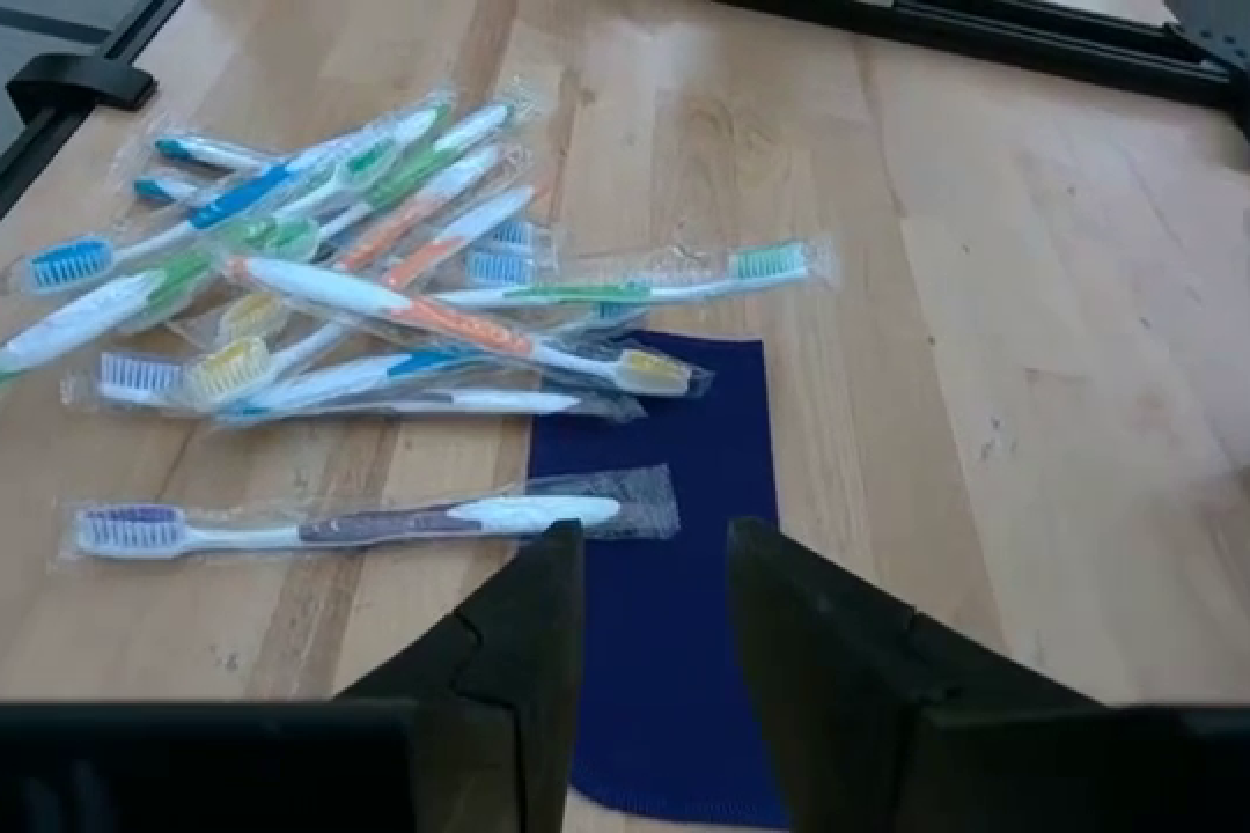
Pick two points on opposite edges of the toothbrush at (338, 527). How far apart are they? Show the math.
Actual span ≈ 17.3 cm
Edge pixels: (75, 533), (607, 521)
Apparent span = √((607 − 75)² + (533 − 521)²) = 532 px
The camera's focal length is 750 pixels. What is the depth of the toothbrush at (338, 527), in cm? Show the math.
Depth = focal length × actual span / apparent span = 750 × 17.3 / 532 = 24.4 cm
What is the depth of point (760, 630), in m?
0.09
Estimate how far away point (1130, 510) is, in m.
0.32
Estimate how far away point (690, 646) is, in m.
0.25
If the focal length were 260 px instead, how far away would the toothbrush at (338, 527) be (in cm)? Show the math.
Depth = focal length × actual span / apparent span = 260 × 17.3 / 532 = 8.5 cm
